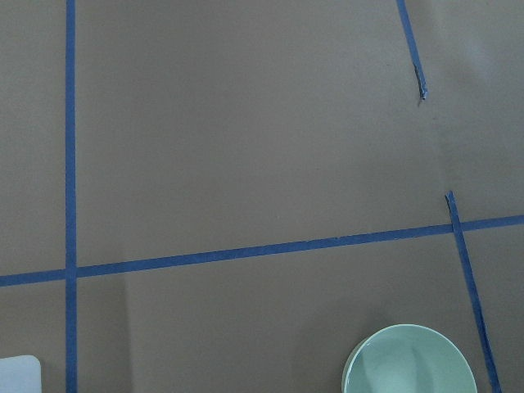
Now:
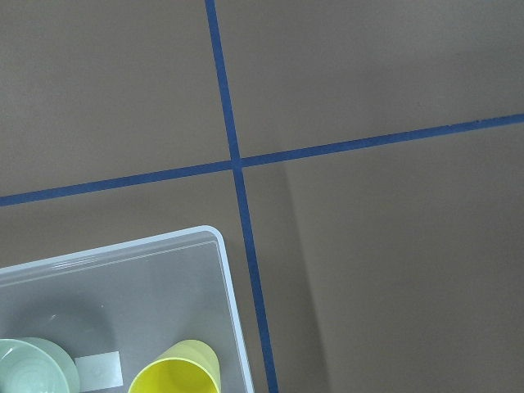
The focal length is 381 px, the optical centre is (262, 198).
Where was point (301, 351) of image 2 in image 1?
out of view
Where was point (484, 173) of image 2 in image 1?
[341, 295]
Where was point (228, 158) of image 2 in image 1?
[63, 266]
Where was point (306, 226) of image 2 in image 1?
[141, 348]
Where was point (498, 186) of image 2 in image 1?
[356, 309]
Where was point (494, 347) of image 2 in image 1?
out of view
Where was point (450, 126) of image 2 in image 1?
[307, 242]
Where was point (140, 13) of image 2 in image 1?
out of view
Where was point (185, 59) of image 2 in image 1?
[33, 159]
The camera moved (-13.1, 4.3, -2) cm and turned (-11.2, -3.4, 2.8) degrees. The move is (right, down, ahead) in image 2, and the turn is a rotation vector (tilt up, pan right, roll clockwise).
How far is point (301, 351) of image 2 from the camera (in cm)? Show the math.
In image 1: out of view, so can't triangulate
Estimated depth ~ 38.9 cm
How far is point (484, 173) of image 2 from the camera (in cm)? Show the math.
In image 1: (341, 295)
Lens distortion: small
With the camera's turn undone = (341, 295) rotated by (11.2, 3.4, -2.8) degrees = (365, 215)
Shift in x = 365 - 484 = -119 px
Pixels from centre = 365 - 262 = 103 px
Depth = (focal length * move right - pixels from centre * move ahead) / shift = (381 * (-13.1) - 103 * (-2)) / (-119) = (-4991.1 - (-206)) / (-119) = -4785.1 / (-119) = 40.2 cm
